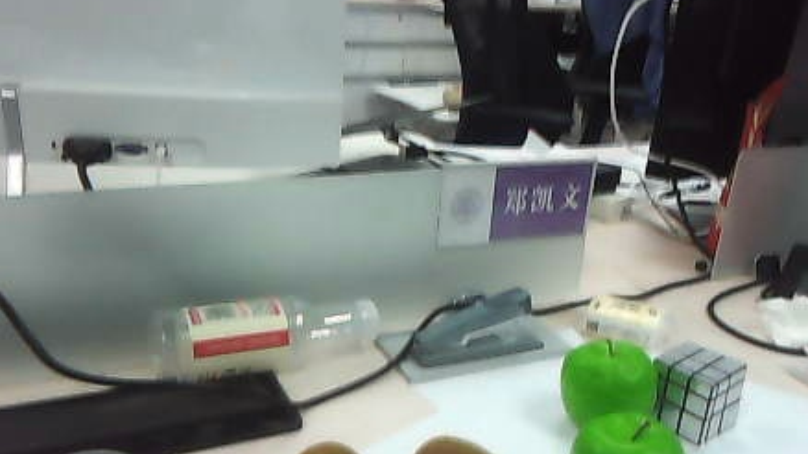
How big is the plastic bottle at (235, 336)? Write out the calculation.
Real size ≈ 20.0 cm
Opposite edges: (158, 347), (378, 318)
Apparent size = √((378 - 158)² + (347 - 318)²) = 222 px
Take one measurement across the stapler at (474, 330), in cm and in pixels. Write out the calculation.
Real size ≈ 5.0 cm
Opposite edges: (470, 307), (479, 358)
Apparent size = √((479 - 470)² + (358 - 307)²) = 52 px
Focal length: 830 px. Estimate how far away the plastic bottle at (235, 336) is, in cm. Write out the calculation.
Depth = focal length × real size / apparent size = 830 × 20.0 / 222 = 74.8 cm
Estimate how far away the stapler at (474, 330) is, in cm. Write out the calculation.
Depth = focal length × real size / apparent size = 830 × 5.0 / 52 = 79.8 cm
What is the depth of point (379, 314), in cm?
84.4
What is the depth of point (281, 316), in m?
0.738
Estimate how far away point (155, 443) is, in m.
0.643
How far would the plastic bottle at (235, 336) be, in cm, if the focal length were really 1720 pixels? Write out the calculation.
Depth = focal length × real size / apparent size = 1720 × 20.0 / 222 = 155.0 cm
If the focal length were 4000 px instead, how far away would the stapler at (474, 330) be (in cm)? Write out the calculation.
Depth = focal length × real size / apparent size = 4000 × 5.0 / 52 = 384.6 cm
